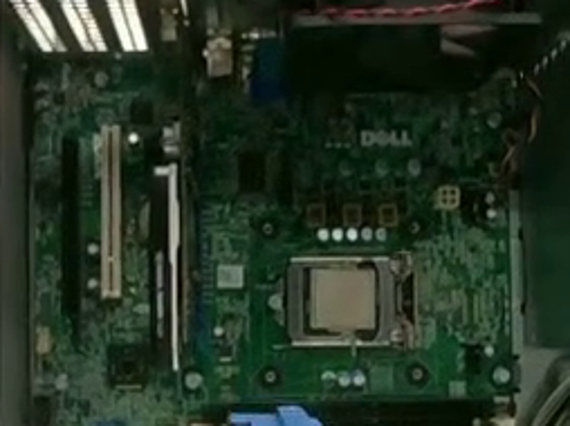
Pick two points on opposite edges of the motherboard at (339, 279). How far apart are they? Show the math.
Physical size ≈ 24.1 cm
Opposite edges: (33, 282), (509, 278)
Size in pixels = sqrt((509 - 33)^2 + (282 - 278)^2) = 476 px
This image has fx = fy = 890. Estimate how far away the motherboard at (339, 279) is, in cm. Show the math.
Distance = focal length * physical size / size in pixels = 890 * 24.1 / 476 = 45.1 cm
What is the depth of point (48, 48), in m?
0.433
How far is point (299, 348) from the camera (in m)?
0.448
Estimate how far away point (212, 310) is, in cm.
44.8
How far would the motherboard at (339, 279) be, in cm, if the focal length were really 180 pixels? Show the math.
Distance = focal length * physical size / size in pixels = 180 * 24.1 / 476 = 9.1 cm
